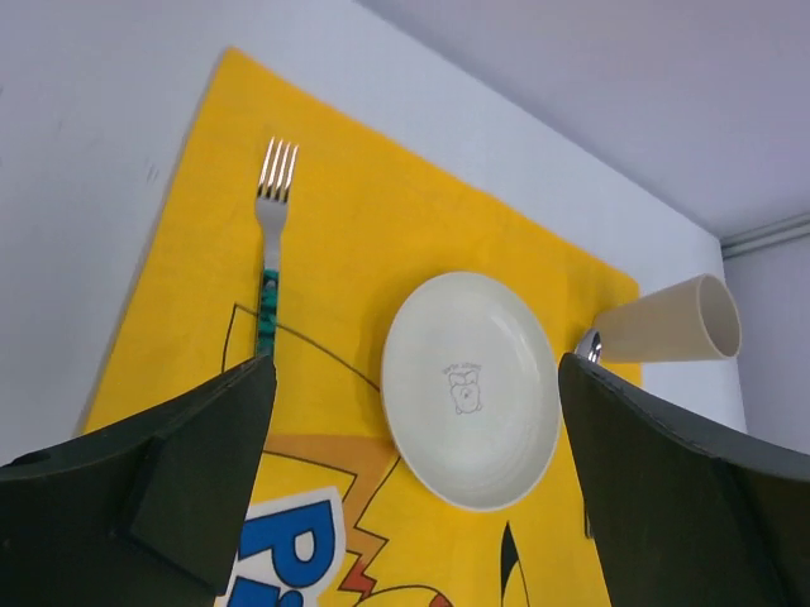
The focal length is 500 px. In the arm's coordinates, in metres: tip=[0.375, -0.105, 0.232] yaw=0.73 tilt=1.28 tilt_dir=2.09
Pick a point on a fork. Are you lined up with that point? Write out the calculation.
Fork: at (280, 157)
Going straight down, the gripper lands at: (222, 425)
Offset right in the image ≈ 0.014 m
Offset up in the image ≈ 0.203 m
Image right, in the arm's axes = (cos(yaw), sin(yaw)) = (cos(0.73), sin(0.73)) = (0.745, 0.667)
Image up, in the arm's axes = (-sin(yaw), cos(yaw)) = (-0.667, 0.745)
Move = offset right × image right + offset up × image up = 0.014 × (0.745, 0.667) + 0.203 × (-0.667, 0.745) = (-0.125, 0.161) m
Goal = tip + move = (0.375, -0.105) + (-0.125, 0.161) = (0.250, 0.056) m
Length of the move = √((-0.125)² + 0.161²) = 0.204 m
Lined up (within 0.02 m)? 0.204 ≥ 0.02, so no
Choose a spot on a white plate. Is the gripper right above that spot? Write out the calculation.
White plate: at (471, 397)
Going straight down, the gripper lands at: (222, 425)
Offset right in the image ≈ 0.206 m
Offset up in the image ≈ 0.037 m
Image right, in the arm's axes = (cos(yaw), sin(yaw)) = (cos(0.73), sin(0.73)) = (0.745, 0.667)
Image up, in the arm's axes = (-sin(yaw), cos(yaw)) = (-0.667, 0.745)
Move = offset right × image right + offset up × image up = 0.206 × (0.745, 0.667) + 0.037 × (-0.667, 0.745) = (0.129, 0.165) m
Goal = tip + move = (0.375, -0.105) + (0.129, 0.165) = (0.504, 0.060) m
Length of the move = √(0.129² + 0.165²) = 0.209 m
Lined up (within 0.02 m)? 0.209 ≥ 0.02, so no
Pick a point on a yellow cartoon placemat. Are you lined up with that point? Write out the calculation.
Yellow cartoon placemat: at (381, 221)
Going straight down, the gripper lands at: (222, 425)
Offset right in the image ≈ 0.108 m
Offset up in the image ≈ 0.177 m
Image right, in the arm's axes = (cos(yaw), sin(yaw)) = (cos(0.73), sin(0.73)) = (0.745, 0.667)
Image up, in the arm's axes = (-sin(yaw), cos(yaw)) = (-0.667, 0.745)
Move = offset right × image right + offset up × image up = 0.108 × (0.745, 0.667) + 0.177 × (-0.667, 0.745) = (-0.038, 0.204) m
Goal = tip + move = (0.375, -0.105) + (-0.038, 0.204) = (0.337, 0.099) m
Length of the move = √((-0.038)² + 0.204²) = 0.208 m
Lined up (within 0.02 m)? 0.208 ≥ 0.02, so no
